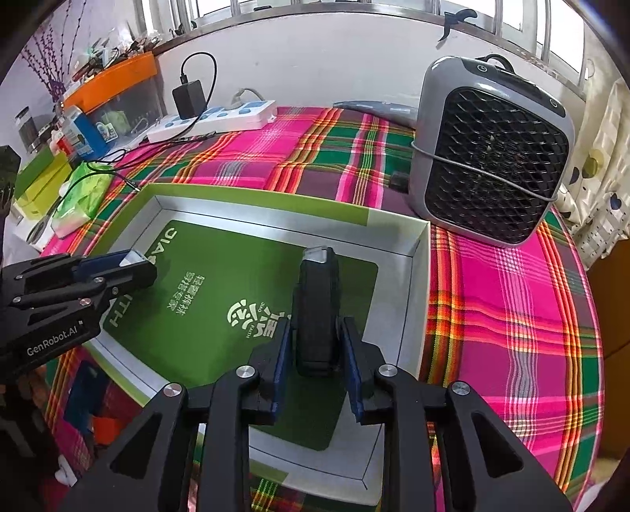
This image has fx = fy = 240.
What's the camera's distance to the grey fan heater at (492, 149) in mm? Format: JSON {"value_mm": 103}
Which one is less deep in the scene, the spot at pixel (260, 390) or the spot at pixel (338, 166)? Format: JSON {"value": "spot at pixel (260, 390)"}
Which is at less depth: the spot at pixel (441, 249) or the spot at pixel (343, 412)? Format: JSON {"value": "spot at pixel (343, 412)"}
What's the difference between how far the spot at pixel (265, 300) is and how far the spot at pixel (327, 439) is from the camera in mm? Format: JSON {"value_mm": 48}
Say the depth of the spot at pixel (332, 368). I need it in mm. Format: JSON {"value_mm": 99}
